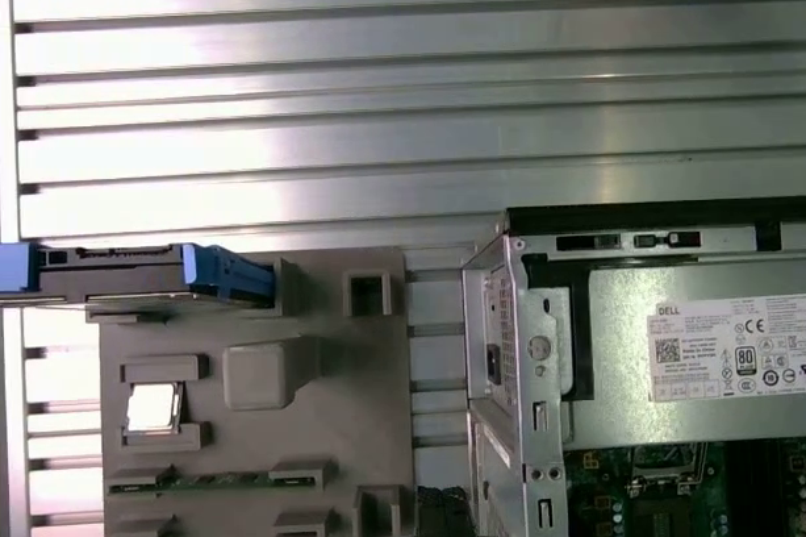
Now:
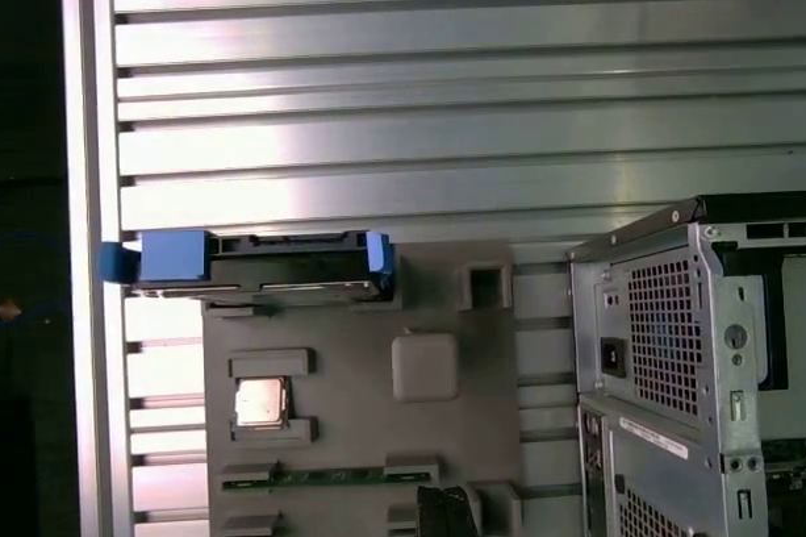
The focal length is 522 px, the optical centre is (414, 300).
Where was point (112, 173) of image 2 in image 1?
[11, 180]
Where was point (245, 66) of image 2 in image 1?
[144, 76]
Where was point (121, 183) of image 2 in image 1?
[21, 191]
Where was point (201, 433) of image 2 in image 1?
[98, 438]
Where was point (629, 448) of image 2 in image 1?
[490, 455]
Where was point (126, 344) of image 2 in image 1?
[25, 350]
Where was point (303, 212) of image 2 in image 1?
[203, 220]
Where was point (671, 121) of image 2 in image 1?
[567, 128]
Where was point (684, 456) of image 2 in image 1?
[508, 464]
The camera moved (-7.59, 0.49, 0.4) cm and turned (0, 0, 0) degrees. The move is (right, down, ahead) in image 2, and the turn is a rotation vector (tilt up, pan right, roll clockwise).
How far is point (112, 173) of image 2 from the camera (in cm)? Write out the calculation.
In image 1: (11, 180)
Lens distortion: small
With the camera's turn undone = (11, 180) rotated by (0, 0, 0) degrees = (11, 180)
Parallax in x = 11 − 112 = -101 px
Pixels from centre = 11 − 414 = -403 px
Depth = (focal length × move right − pixels from centre × move ahead) / parallax = (522 × (-7.59) − (-403) × 0.4) / (-101) = (-3961.98 − (-161.2)) / (-101) = -3800.78 / (-101) = 37.6 cm
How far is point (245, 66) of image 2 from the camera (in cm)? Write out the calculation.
In image 1: (144, 76)
Lens distortion: small
With the camera's turn undone = (144, 76) rotated by (0, 0, 0) degrees = (144, 76)
Parallax in x = 144 − 245 = -101 px
Pixels from centre = 144 − 414 = -270 px
Depth = (focal length × move right − pixels from centre × move ahead) / parallax = (522 × (-7.59) − (-270) × 0.4) / (-101) = (-3961.98 − (-108)) / (-101) = -3853.98 / (-101) = 38.2 cm
